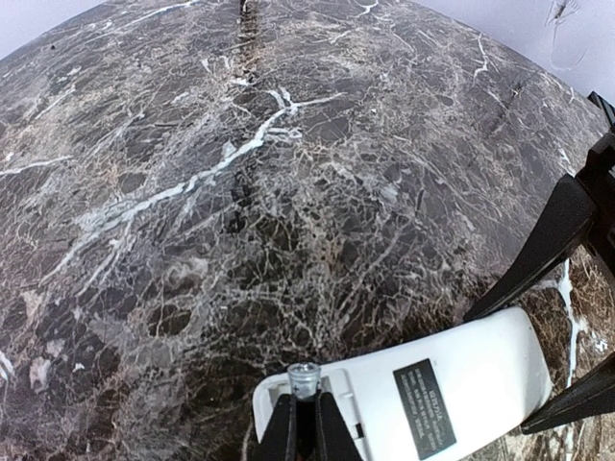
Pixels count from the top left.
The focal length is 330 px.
[request] What's farther from the viewpoint: the spot at pixel (391, 250) or the spot at pixel (101, 402)?
[reply] The spot at pixel (391, 250) is the farther one.
[request] Which is closer: the spot at pixel (334, 36), the spot at pixel (63, 312)?
[reply] Pretty sure it's the spot at pixel (63, 312).
[request] How far does the camera sit from the spot at pixel (555, 140)? Report lengths in centimetres.
[reply] It's roughly 25.1 centimeters from the lens.
[request] Tell me: the spot at pixel (43, 318) or the spot at pixel (356, 82), which is nearer the camera?
[reply] It's the spot at pixel (43, 318).
[request] I need the actual distance from the spot at pixel (101, 402) to the spot at pixel (63, 312), not the on-screen one. Report lengths in centimetres.
[reply] About 4.7 centimeters.
[request] Please determine how far apart the spot at pixel (43, 318) and the spot at pixel (555, 140) are. Report lengths in centimetres.
[reply] Somewhere around 42.0 centimeters.
